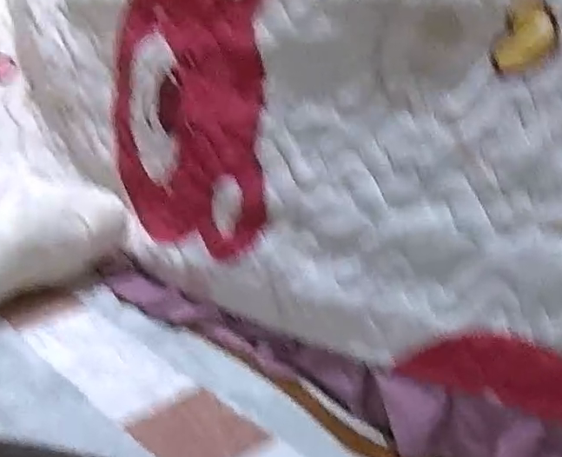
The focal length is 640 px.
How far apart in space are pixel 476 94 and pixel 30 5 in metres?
0.557

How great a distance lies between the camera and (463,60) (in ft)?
1.035

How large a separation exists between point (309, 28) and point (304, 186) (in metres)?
0.097

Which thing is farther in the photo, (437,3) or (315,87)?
(315,87)

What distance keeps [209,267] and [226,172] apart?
73mm

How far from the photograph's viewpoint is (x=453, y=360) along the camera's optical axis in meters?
0.337

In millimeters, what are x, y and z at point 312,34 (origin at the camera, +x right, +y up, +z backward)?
(15, 117, -378)

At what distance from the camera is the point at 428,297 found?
0.344 meters

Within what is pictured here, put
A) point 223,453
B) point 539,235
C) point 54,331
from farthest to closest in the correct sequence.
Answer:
point 54,331 > point 223,453 > point 539,235

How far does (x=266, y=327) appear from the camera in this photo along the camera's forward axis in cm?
44.2

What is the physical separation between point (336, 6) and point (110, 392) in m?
0.271

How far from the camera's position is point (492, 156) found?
310mm

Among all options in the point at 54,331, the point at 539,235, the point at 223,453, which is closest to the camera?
the point at 539,235

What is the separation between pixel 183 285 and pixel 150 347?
0.224ft

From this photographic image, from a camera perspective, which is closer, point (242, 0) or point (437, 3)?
point (437, 3)

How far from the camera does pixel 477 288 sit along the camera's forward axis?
32.3cm

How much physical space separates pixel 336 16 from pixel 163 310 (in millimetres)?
255

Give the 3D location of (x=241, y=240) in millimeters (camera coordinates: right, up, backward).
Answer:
(-27, -7, -440)

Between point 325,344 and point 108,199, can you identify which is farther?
point 108,199

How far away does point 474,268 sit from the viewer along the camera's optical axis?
12.71 inches

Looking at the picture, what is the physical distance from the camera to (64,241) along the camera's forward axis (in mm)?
484

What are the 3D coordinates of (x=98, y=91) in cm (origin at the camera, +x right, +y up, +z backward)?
(-16.8, 13.1, -57.3)

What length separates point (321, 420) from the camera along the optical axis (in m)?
0.387
